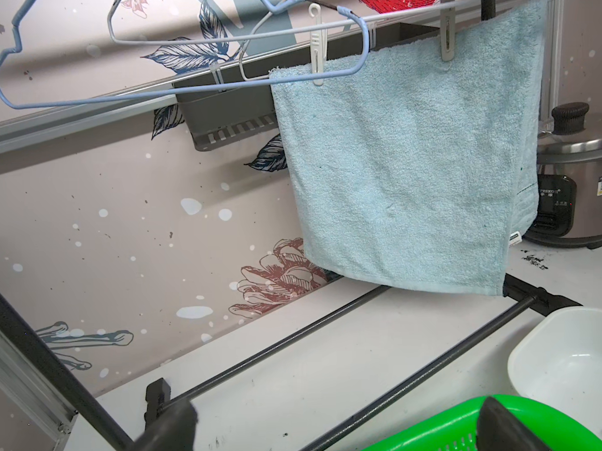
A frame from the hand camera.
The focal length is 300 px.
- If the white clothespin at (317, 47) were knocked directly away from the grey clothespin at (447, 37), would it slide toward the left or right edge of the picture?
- Left.
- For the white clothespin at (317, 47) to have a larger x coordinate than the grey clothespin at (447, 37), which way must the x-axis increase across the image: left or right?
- Left.
